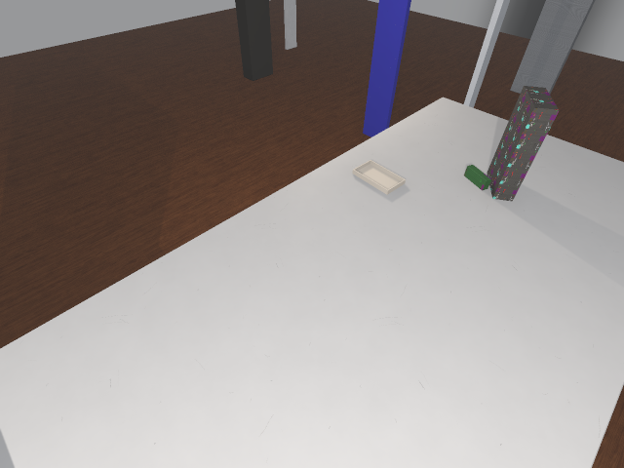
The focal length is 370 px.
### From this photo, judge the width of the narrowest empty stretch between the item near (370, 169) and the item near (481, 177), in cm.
17.6

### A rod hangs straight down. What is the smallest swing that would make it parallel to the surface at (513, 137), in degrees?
0

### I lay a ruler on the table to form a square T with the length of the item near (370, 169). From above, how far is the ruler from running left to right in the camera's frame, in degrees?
43

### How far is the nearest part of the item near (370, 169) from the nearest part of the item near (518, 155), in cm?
22.5

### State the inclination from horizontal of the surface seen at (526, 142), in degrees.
90

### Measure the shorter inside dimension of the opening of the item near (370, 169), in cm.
6.8

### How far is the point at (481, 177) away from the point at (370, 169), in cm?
29.2

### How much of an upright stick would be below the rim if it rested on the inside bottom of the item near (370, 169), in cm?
1.1

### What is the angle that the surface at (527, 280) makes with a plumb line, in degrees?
90

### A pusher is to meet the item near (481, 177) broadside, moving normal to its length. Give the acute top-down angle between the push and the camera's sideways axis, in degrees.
24

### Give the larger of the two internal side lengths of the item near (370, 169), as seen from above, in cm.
12.0

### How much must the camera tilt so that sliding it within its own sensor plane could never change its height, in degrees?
45

